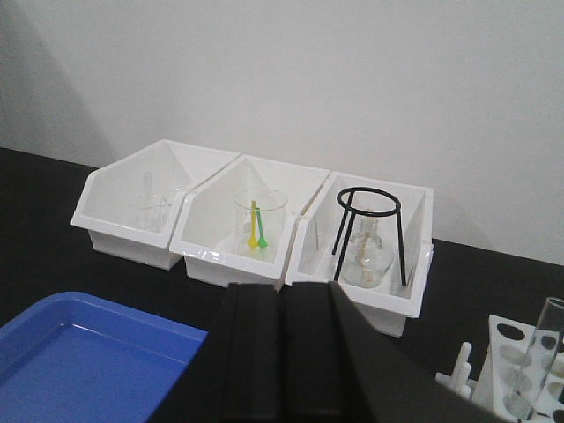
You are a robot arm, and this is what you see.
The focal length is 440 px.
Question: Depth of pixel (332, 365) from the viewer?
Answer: 3.3 in

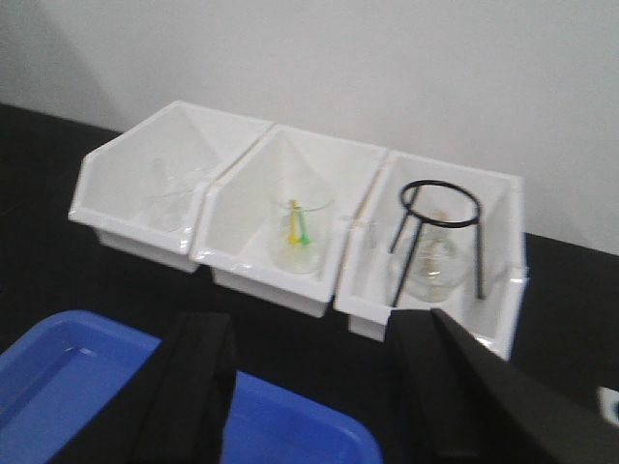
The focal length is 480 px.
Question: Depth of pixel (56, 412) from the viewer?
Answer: 16.7 in

